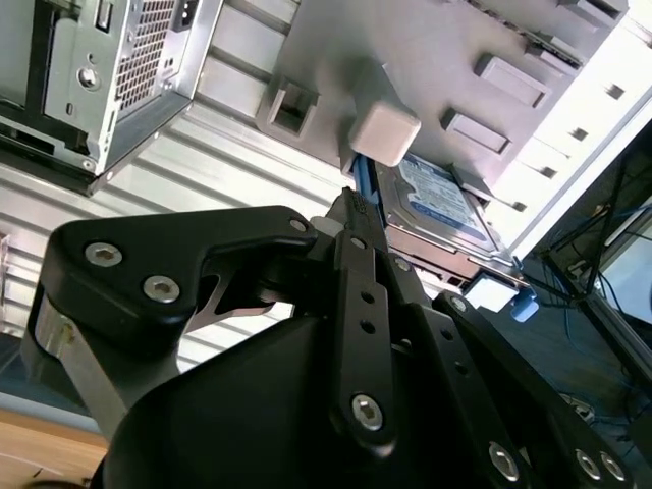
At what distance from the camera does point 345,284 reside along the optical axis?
97 millimetres

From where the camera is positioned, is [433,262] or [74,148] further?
[433,262]

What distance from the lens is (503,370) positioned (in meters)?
0.101

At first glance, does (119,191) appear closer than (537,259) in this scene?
Yes

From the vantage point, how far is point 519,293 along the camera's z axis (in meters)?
0.244

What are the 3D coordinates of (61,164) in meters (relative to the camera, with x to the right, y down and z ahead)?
(-0.125, -0.036, 0.190)

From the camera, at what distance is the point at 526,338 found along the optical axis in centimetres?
159.1

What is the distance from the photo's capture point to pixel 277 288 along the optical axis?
0.114m

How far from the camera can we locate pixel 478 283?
23.5cm

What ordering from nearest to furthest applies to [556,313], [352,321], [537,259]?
[352,321] < [537,259] < [556,313]

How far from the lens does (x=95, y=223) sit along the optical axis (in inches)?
3.26

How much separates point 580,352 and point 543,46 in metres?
1.712

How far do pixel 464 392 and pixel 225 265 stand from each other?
2.36 inches

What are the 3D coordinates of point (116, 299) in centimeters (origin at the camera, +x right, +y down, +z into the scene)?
(-3.6, 1.0, 7.0)

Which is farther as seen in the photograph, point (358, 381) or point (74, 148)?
point (74, 148)

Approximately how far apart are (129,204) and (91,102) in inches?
9.34

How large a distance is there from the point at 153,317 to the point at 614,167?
1459 millimetres

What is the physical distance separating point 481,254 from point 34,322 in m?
0.219

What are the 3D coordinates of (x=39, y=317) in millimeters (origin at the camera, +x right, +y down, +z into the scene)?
(-59, 16, 82)

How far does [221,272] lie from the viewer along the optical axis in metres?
0.099

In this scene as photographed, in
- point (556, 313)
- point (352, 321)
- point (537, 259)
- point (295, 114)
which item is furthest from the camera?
point (556, 313)

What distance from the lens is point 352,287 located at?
97 mm

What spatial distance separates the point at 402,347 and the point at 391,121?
13.2 centimetres
